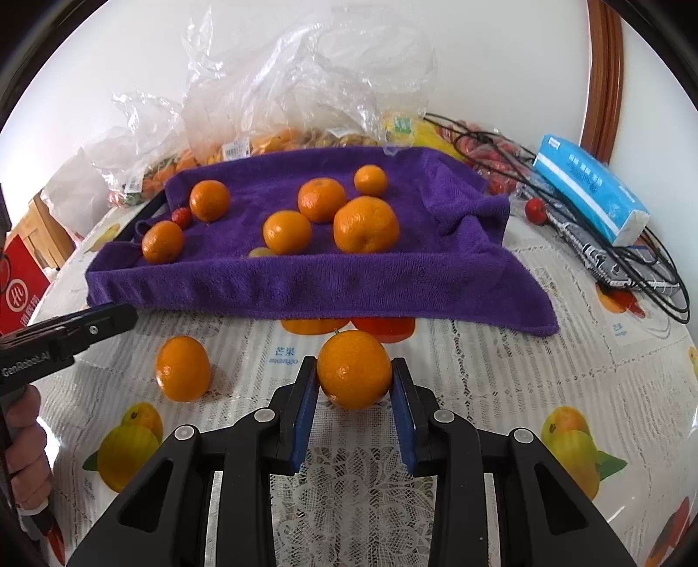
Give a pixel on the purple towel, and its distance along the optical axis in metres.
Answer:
(313,283), 0.145 metres

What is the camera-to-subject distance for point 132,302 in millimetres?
158

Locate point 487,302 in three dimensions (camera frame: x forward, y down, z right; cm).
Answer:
(14.5, 0.4, 7.9)

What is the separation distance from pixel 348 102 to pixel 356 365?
286mm

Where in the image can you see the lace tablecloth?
(501, 370)

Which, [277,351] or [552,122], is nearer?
[277,351]

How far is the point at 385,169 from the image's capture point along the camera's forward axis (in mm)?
282

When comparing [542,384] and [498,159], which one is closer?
[542,384]

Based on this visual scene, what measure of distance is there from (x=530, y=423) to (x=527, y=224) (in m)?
0.199

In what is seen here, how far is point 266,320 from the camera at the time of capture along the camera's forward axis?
0.162 m

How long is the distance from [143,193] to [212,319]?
1.105 feet

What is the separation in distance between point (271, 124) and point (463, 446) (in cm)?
40.0

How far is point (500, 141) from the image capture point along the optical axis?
0.290m

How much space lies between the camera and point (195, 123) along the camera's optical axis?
25.2 cm

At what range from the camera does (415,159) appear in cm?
26.9

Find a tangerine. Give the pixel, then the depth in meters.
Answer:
(354, 369), 0.101 meters

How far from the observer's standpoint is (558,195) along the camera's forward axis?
23.5 cm

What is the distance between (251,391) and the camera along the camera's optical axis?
0.425 feet

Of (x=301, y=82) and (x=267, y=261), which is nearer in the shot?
(x=267, y=261)

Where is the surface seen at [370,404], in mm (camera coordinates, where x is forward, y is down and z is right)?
(103, 44, 7)
